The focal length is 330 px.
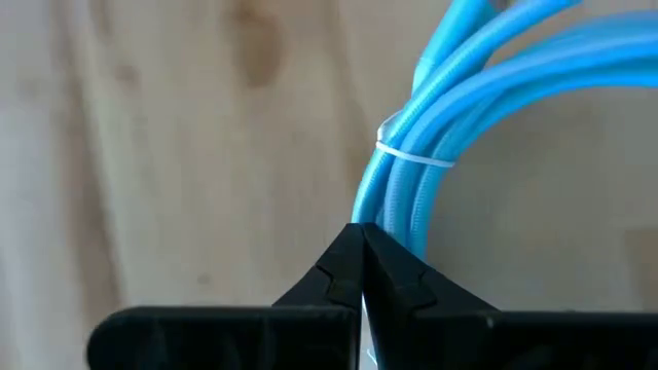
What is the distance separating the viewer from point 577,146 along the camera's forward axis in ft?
0.384

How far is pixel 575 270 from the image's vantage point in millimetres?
117

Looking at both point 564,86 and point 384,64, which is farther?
point 384,64

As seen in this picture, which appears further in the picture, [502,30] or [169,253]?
[169,253]

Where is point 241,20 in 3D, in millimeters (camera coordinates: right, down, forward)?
(-32, -60, 119)

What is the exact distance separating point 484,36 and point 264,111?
7.3 cm

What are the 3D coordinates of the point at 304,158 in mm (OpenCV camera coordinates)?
(-9, -10, 118)

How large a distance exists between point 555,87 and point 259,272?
0.109 metres

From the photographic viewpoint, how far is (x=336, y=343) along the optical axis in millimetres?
35

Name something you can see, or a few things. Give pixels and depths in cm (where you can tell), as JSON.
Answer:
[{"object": "blue coil", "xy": [396, 222], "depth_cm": 10.1}, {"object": "white tie", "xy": [415, 157]}]

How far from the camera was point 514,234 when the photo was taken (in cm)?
11.8

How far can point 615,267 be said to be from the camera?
0.117m

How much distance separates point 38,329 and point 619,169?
21.6 cm

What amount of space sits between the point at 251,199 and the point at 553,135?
110 mm

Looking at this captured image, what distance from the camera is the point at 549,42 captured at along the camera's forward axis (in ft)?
0.284

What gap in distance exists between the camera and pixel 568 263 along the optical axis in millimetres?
117

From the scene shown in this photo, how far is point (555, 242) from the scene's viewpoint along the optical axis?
0.117 metres
